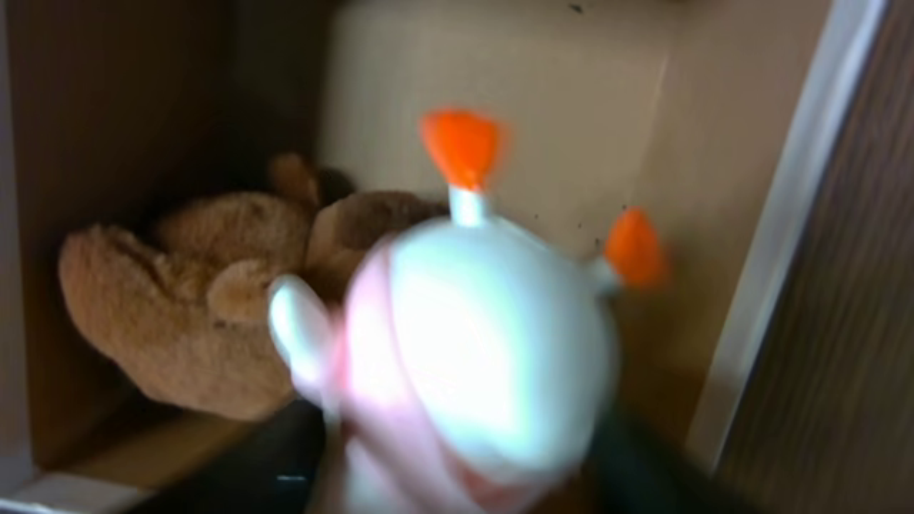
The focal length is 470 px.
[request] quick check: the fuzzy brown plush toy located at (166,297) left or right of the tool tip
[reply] Left
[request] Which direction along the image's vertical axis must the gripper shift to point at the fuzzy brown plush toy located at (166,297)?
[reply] Up
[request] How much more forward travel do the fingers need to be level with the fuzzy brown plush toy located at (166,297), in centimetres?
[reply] Roughly 3.4 centimeters
